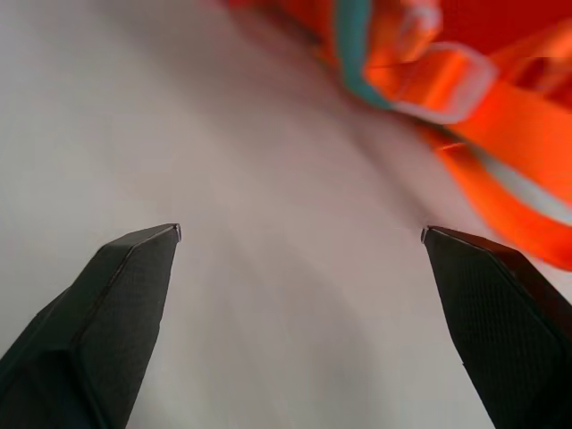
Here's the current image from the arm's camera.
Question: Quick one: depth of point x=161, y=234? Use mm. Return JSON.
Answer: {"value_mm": 90}

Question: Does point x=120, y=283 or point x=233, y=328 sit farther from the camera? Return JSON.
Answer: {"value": "point x=233, y=328"}

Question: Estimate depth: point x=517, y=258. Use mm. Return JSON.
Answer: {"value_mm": 71}

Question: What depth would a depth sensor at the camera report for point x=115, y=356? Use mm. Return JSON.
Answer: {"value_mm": 65}

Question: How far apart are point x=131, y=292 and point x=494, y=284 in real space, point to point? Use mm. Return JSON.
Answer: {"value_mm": 73}

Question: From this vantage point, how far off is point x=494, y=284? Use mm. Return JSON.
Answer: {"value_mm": 69}

